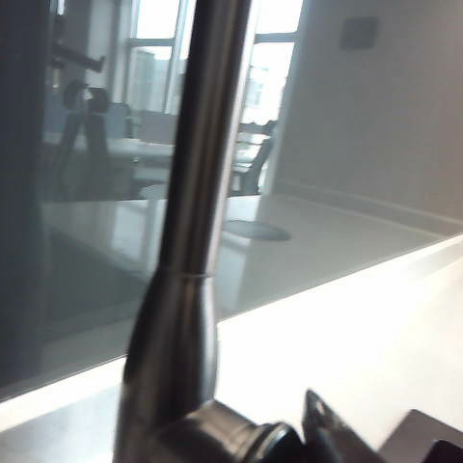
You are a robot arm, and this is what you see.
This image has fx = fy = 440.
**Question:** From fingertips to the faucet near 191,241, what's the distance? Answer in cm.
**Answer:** approximately 8.6 centimetres

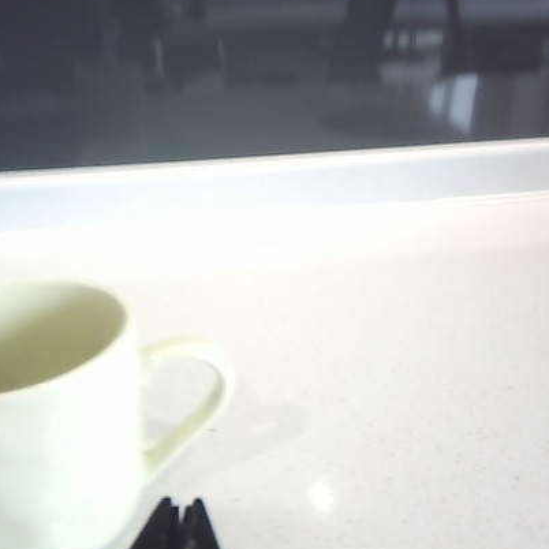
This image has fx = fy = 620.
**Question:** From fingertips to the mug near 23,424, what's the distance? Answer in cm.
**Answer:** approximately 13.1 centimetres

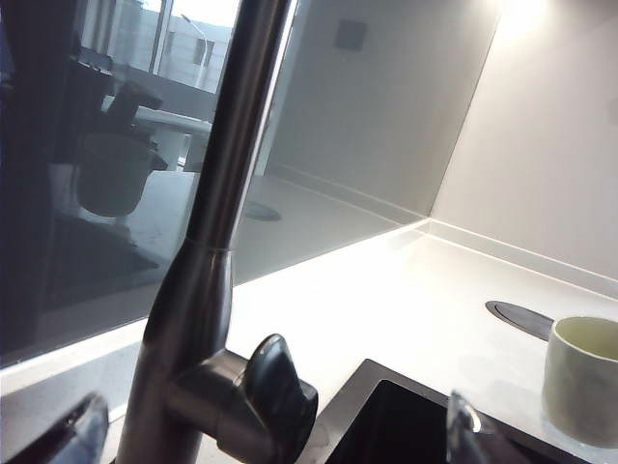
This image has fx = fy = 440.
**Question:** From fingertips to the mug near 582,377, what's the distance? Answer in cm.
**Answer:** approximately 39.5 centimetres

